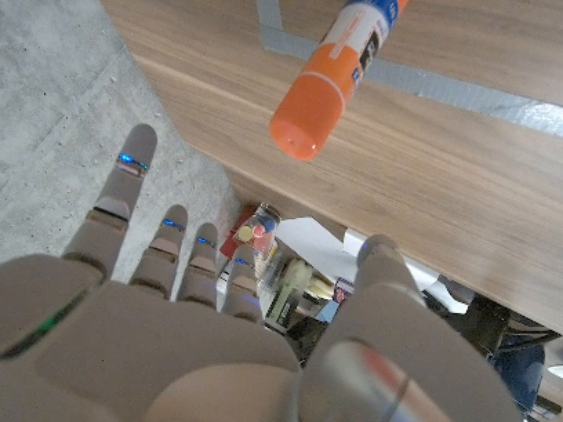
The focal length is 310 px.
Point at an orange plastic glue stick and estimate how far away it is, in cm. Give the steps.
Location: (309, 112)
Opposite edges: (317, 46), (362, 73)
Size in pixels = √((362 − 317)² + (73 − 46)²) = 52 px
Physical size ≈ 2.4 cm
Distance = focal length × physical size ÷ size in pixels = 310 × 2.4 ÷ 52 = 14.3 cm
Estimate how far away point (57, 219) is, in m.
0.406
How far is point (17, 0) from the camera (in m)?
0.280
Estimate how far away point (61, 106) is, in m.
0.351
